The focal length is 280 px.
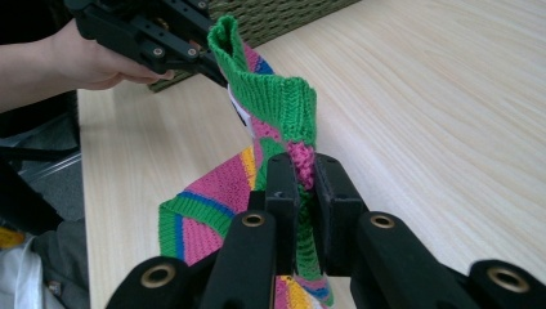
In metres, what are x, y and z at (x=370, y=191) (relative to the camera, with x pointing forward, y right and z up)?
(0.244, 0.085, -0.032)

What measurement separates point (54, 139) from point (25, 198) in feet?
3.953

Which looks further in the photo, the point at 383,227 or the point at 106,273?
the point at 106,273

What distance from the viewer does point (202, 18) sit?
213 millimetres

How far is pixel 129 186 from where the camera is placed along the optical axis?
30.1 cm

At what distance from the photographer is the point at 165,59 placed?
7.72 inches

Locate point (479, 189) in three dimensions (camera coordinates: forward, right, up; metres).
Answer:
(0.226, 0.168, -0.029)

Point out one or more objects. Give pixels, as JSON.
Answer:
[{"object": "green collar", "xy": [271, 97]}]

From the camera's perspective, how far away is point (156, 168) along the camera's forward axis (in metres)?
0.307

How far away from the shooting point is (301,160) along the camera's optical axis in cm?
10.4

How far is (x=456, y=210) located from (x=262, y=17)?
316mm

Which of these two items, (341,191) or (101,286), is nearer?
(341,191)

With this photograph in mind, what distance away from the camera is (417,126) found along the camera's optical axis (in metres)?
0.271

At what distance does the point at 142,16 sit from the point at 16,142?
1658mm

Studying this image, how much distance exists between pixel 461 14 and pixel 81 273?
1.911ft

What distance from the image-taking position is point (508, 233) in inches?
8.04

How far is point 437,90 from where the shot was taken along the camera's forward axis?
29.1 centimetres

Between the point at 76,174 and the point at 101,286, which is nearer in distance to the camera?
the point at 101,286
